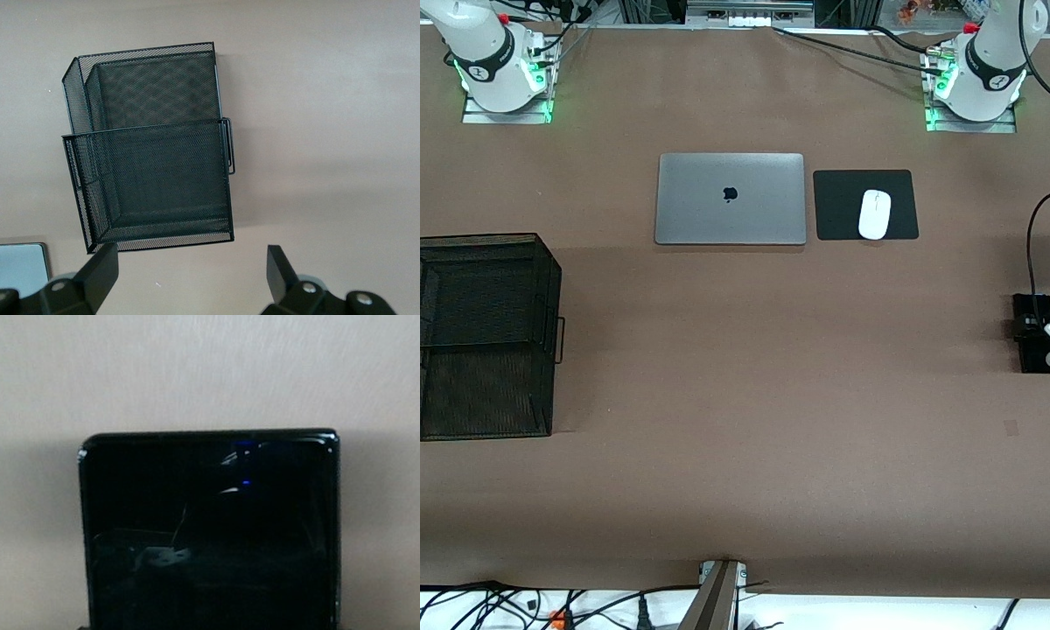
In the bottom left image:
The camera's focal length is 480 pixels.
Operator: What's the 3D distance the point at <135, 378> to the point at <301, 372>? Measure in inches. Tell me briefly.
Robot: They're about 1.9 in apart.
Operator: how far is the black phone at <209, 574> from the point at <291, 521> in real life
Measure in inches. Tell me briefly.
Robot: approx 1.0 in
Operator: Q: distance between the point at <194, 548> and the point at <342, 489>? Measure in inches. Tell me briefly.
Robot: About 1.9 in, straight-line.
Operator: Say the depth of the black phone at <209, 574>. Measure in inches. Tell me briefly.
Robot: Estimated at 5.0 in.
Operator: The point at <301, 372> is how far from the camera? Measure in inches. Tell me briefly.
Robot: Roughly 5.4 in from the viewpoint.
